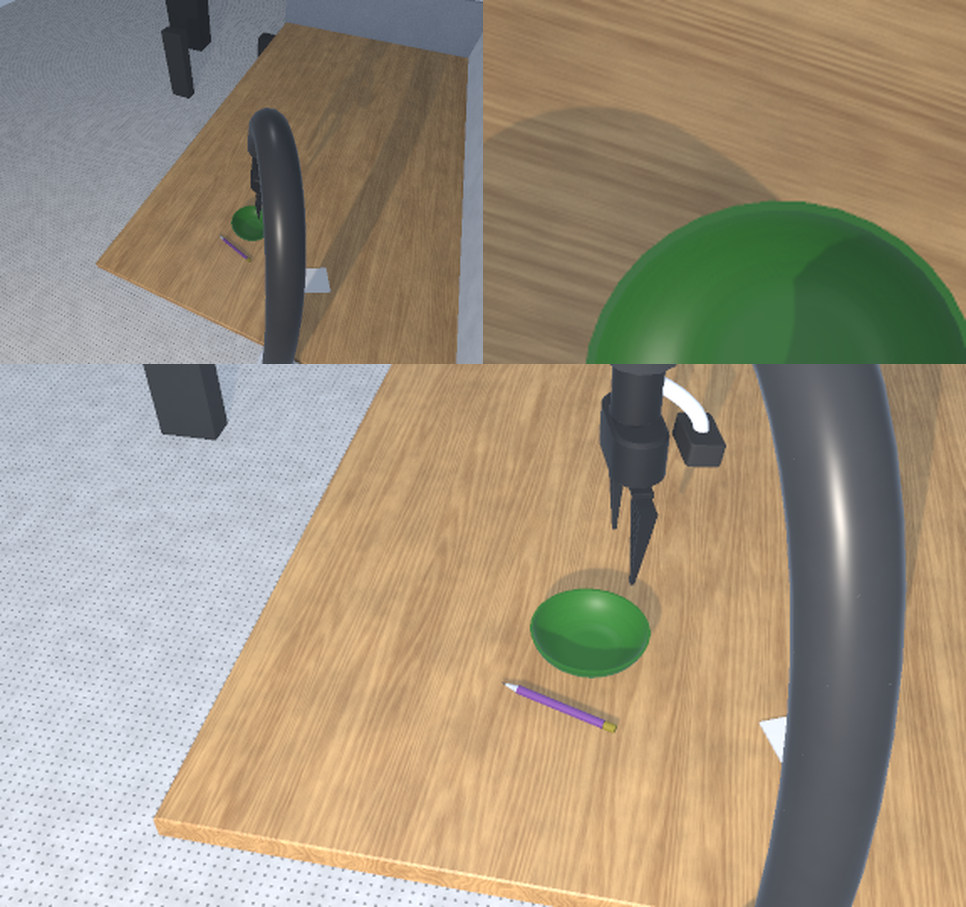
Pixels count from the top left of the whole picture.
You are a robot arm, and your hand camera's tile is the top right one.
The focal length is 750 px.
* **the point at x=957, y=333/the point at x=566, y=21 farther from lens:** the point at x=566, y=21
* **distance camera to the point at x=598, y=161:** 285 millimetres
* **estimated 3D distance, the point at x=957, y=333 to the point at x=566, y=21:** 175 millimetres
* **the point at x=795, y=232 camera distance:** 255 millimetres
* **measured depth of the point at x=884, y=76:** 267 millimetres
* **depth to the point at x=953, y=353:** 240 millimetres
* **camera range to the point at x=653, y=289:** 260 millimetres
